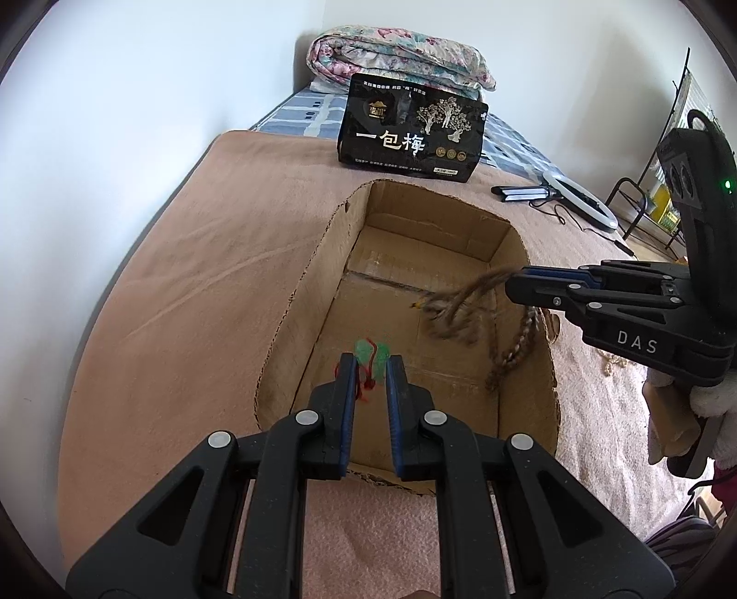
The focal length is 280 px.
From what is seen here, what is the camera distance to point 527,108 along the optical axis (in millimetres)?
1251

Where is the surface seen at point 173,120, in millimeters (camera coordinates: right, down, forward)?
(-271, -236, 268)

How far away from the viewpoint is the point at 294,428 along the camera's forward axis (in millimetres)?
72

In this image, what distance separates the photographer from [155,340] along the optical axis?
18.2 centimetres

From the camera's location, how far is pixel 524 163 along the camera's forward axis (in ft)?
2.301

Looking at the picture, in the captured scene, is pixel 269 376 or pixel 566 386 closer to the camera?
pixel 269 376

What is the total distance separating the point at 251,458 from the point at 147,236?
0.311 meters

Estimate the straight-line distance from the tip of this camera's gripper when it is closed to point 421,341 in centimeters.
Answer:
10.5

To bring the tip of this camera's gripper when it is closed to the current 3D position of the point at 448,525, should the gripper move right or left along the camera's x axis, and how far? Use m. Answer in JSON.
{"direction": "right", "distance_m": 0.017}

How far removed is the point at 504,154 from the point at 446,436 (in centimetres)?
87.0

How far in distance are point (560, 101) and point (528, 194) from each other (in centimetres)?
149.8

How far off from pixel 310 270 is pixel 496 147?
0.838 metres

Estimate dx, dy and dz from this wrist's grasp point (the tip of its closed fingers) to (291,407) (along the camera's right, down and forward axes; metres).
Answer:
(-0.051, 0.042, 0.039)

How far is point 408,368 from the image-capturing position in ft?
0.686

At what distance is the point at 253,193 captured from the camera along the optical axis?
0.330 m

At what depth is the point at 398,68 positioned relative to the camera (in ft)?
2.672

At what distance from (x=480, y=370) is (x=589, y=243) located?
433 millimetres

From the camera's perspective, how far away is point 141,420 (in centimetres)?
14.1

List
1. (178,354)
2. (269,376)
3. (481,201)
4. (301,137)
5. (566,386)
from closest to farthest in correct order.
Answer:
(269,376)
(178,354)
(566,386)
(481,201)
(301,137)

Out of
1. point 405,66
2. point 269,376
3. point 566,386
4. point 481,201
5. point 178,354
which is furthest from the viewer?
point 405,66

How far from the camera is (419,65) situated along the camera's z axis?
2.619ft

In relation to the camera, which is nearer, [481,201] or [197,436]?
[197,436]

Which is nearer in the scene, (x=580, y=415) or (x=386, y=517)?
(x=386, y=517)

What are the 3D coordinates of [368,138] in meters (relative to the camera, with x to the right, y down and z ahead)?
(-0.001, -0.225, 0.378)

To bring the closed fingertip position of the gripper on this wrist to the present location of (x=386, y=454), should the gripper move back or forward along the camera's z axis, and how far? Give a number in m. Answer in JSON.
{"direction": "forward", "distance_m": 0.034}

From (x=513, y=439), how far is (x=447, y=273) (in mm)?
230

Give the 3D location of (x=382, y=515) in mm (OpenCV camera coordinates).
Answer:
(8, 144, 140)
